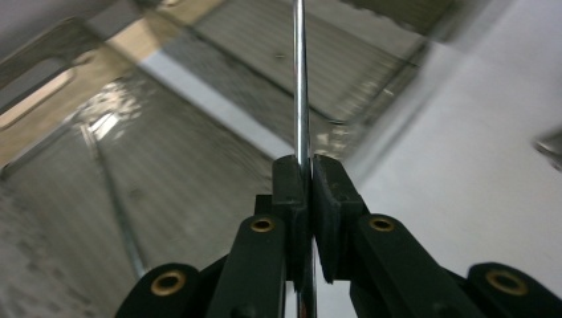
Question: For this image, determine the depth of the spot at (x=207, y=150). In cm, please. Round it.
Answer: 26 cm

Question: how far the spot at (x=261, y=216) from the spot at (x=385, y=150)
In cm, please. Round it.
Answer: 20 cm

Question: Distance of the spot at (x=212, y=198) relative to the spot at (x=207, y=150) (cm)? Round it.
Answer: 5 cm

Question: Report the point-to-point distance between the spot at (x=329, y=225) and the spot at (x=339, y=138). In cm, please. Round it.
Answer: 12 cm

